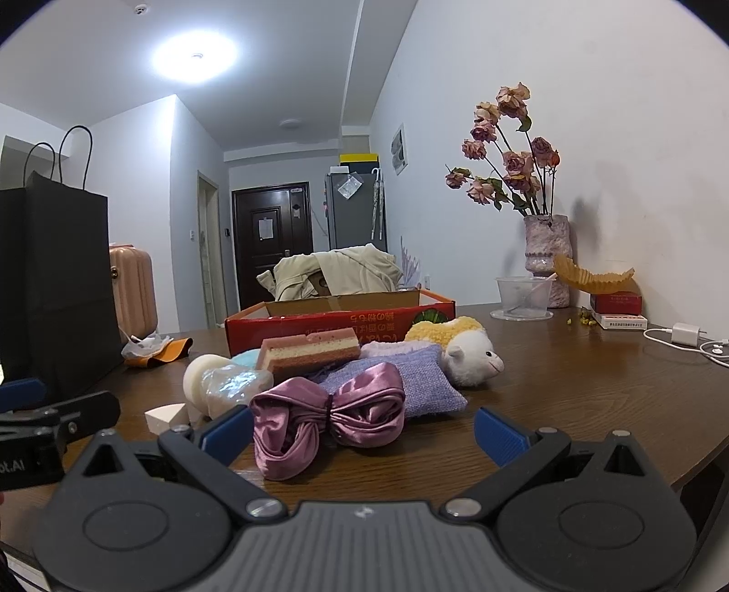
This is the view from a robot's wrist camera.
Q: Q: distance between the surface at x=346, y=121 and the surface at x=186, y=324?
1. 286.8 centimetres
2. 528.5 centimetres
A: 1
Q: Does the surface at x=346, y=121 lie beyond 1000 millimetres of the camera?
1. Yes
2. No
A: 1
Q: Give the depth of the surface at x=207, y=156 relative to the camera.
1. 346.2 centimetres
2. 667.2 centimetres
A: 1
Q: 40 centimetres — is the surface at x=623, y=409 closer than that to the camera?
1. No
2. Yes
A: 2
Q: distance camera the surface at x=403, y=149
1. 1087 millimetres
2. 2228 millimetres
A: 2
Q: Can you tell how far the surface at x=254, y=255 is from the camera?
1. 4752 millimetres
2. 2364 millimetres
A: 1
